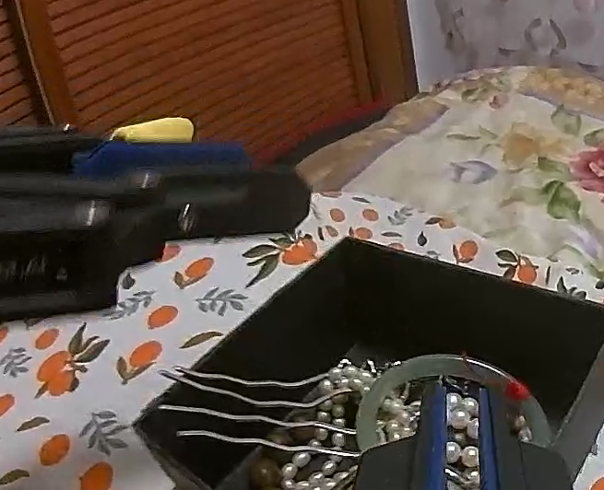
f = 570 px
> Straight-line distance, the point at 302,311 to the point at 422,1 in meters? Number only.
2.17
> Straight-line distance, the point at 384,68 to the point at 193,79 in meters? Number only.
0.57
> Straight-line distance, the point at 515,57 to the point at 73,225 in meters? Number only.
2.17
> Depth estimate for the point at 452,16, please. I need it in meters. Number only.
2.07
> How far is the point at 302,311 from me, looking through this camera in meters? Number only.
0.24
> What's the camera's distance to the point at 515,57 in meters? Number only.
1.97
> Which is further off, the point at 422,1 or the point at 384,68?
point at 422,1
